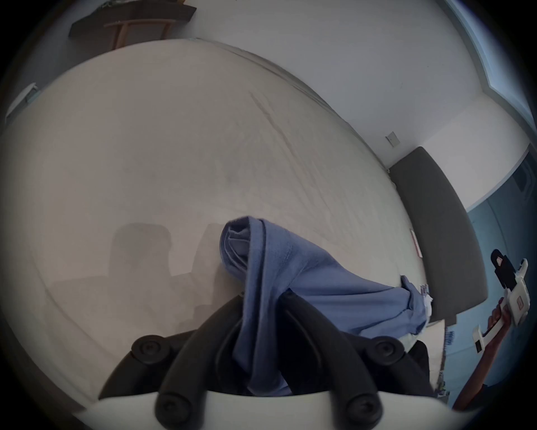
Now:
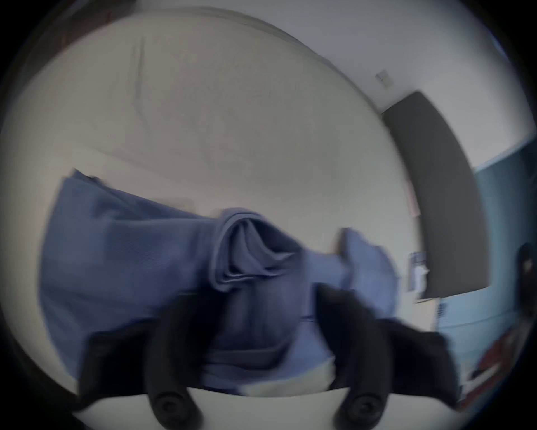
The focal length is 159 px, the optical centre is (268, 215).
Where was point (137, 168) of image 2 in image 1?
[340, 251]
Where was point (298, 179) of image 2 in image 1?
[376, 250]
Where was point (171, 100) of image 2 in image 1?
[331, 204]
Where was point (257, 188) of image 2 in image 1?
[369, 257]
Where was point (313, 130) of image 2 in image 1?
[373, 216]
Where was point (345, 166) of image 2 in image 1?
[386, 235]
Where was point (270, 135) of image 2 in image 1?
[365, 226]
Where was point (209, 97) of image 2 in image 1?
[342, 202]
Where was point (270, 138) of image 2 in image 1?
[365, 229]
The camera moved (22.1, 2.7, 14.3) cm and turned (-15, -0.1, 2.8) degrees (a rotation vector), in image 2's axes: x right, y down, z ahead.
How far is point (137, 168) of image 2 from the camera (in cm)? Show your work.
Match in image 1: (340, 251)
Lens distortion: too large to triangulate
Depth ≈ 9.5 cm
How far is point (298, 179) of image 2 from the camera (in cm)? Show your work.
Match in image 1: (376, 250)
Lens distortion: too large to triangulate
Depth ≈ 18.0 cm
